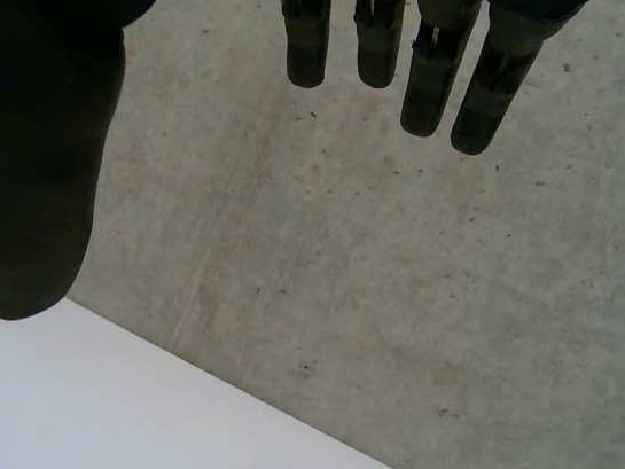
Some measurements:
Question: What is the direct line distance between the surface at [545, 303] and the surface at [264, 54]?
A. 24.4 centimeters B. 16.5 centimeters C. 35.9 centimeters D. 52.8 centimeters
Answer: D.

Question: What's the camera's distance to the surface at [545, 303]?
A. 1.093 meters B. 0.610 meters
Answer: B.

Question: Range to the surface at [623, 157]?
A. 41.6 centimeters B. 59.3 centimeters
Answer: B.

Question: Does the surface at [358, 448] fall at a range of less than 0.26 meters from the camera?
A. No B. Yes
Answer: A.

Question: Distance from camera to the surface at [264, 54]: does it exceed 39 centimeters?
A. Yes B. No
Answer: A.

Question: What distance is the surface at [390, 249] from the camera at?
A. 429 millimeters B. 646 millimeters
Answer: B.

